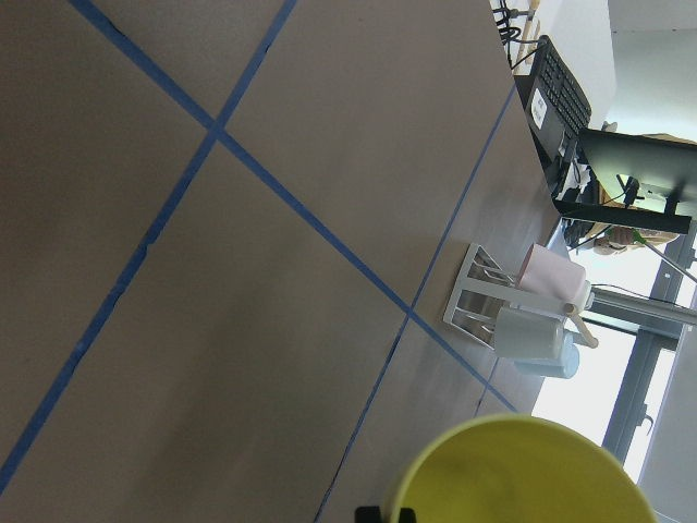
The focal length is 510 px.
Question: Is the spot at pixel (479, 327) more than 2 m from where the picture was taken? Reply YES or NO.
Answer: NO

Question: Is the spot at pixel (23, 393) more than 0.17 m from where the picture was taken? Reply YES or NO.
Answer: YES

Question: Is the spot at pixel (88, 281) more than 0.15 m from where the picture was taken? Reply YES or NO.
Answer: YES

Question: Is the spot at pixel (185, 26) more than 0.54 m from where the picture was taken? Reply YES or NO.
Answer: NO

